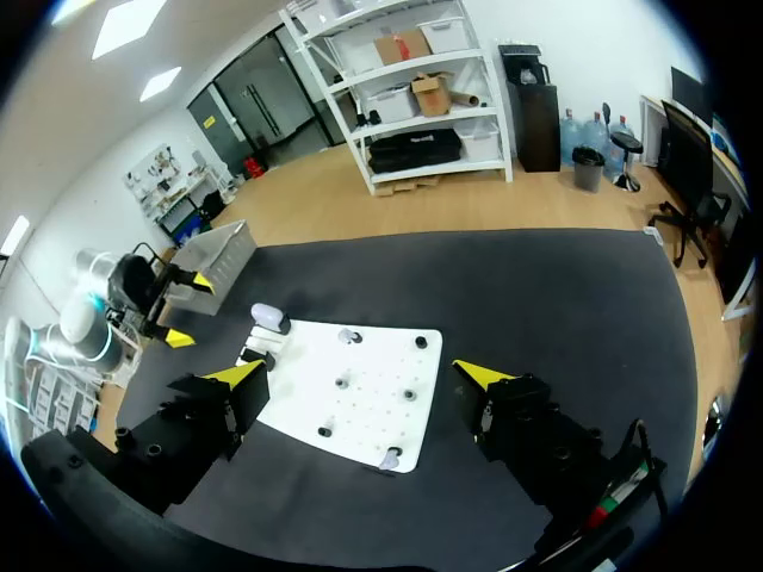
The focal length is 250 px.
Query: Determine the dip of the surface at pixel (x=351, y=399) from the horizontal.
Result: 1°.
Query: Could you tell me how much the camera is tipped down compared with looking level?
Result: 46°.
